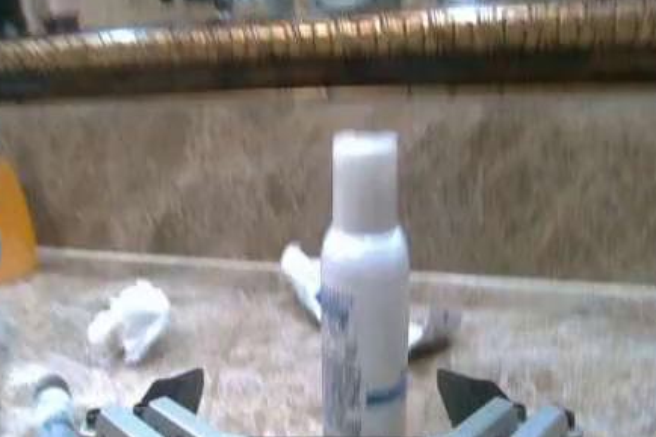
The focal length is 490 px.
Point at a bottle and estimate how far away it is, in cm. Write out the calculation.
Location: (363, 297)
Edges: (322, 284), (407, 284)
Size in pixels = 407 - 322 = 85 px
Actual size ~ 3.5 cm
Distance = focal length * actual size / size in pixels = 490 * 3.5 / 85 = 20.2 cm
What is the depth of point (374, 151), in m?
0.20
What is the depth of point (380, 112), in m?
0.44
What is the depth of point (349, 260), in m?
0.20
